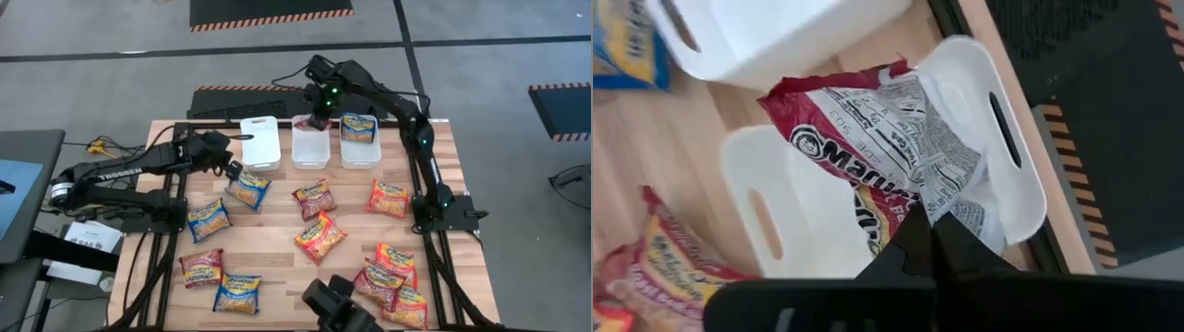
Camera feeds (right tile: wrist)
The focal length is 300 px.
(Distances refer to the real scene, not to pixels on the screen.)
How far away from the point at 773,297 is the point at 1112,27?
2.157 feet

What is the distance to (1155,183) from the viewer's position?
0.872m

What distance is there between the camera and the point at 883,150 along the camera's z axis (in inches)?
3.76

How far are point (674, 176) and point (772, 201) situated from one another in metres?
0.116

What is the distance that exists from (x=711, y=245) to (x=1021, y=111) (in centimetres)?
31.2

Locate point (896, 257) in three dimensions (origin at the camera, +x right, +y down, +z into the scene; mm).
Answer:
(1, 20, 66)

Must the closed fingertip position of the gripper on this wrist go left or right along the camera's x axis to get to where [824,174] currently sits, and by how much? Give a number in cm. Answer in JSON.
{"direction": "left", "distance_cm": 7.2}

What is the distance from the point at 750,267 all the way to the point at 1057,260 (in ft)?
0.903

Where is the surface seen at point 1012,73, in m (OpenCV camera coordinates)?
(0.101, -0.079, 0.248)

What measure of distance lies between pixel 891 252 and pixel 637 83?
13.01 inches

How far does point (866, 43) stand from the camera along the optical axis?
271 mm

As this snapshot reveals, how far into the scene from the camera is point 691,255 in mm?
246

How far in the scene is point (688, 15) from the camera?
9.16 inches

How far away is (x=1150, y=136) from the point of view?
2.826 ft

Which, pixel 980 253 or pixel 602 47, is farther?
pixel 602 47

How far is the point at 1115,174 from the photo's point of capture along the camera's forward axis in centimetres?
87.6

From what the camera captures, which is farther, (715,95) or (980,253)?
(715,95)

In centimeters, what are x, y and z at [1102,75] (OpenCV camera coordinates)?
(62.0, -27.2, 86.0)

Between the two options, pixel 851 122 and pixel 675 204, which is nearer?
pixel 851 122

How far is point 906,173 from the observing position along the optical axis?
0.097 meters

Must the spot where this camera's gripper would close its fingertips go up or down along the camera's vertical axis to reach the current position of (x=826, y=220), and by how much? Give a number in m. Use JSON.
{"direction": "down", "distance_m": 0.030}

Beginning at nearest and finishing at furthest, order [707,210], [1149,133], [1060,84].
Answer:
[707,210] < [1060,84] < [1149,133]

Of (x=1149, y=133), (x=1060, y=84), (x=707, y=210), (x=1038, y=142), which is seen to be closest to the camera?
(x=1038, y=142)

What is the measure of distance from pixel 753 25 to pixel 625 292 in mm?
265

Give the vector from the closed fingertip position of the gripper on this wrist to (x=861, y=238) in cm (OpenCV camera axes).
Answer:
(-3.9, 4.7, 16.1)

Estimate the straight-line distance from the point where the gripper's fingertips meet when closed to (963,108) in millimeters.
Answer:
143

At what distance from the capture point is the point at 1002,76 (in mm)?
247
